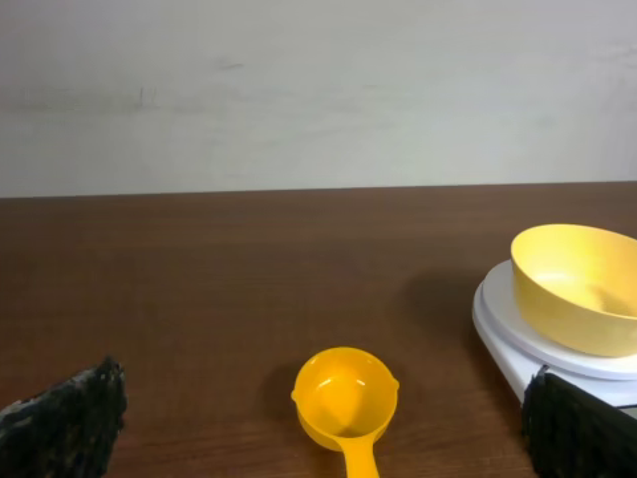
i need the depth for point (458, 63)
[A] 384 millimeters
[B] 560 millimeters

B

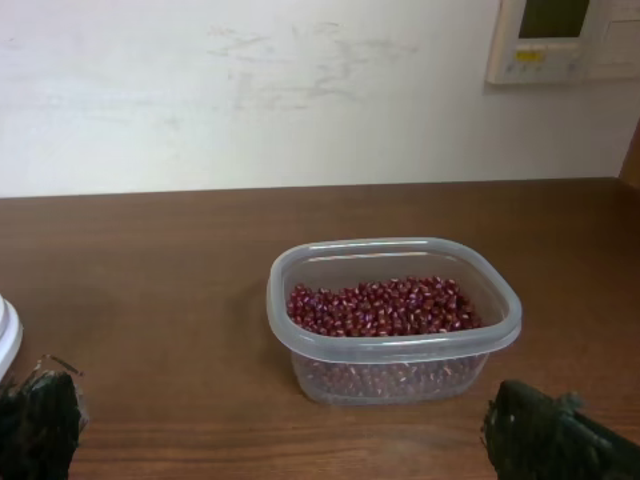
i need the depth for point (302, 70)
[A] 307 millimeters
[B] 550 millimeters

B

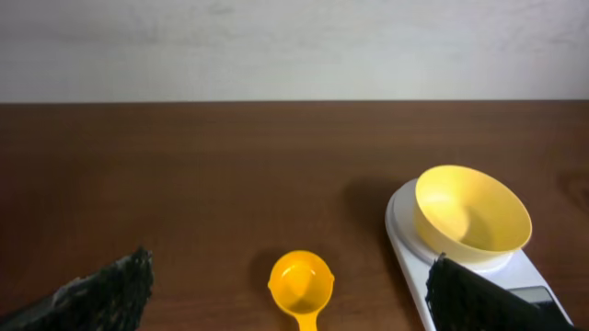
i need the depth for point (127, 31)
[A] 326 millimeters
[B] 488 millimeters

B

